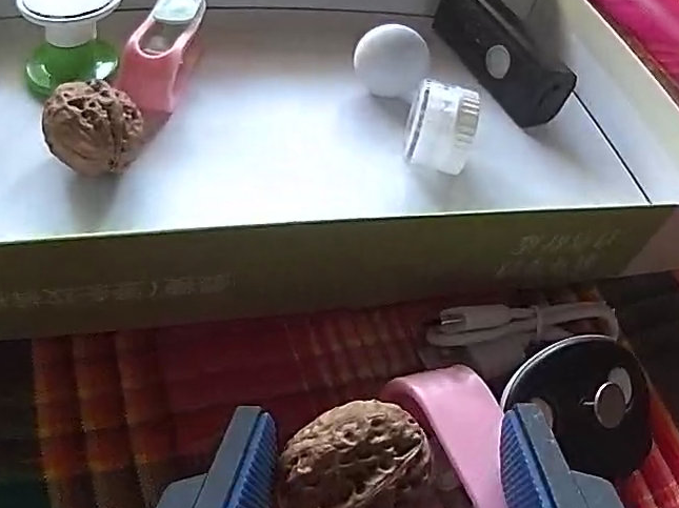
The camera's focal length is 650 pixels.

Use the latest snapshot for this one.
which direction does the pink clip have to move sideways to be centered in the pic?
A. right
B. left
A
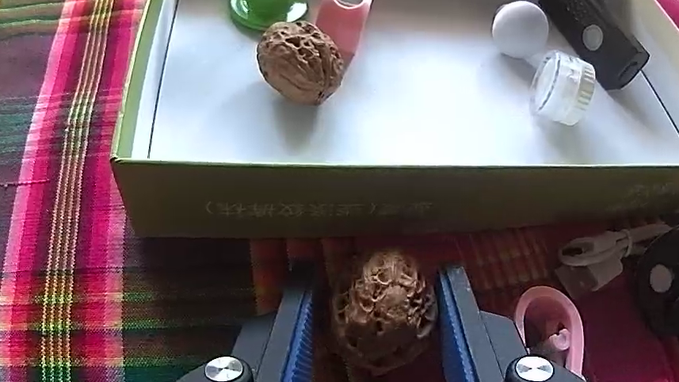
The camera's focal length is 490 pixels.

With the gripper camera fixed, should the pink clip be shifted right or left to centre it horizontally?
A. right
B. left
B
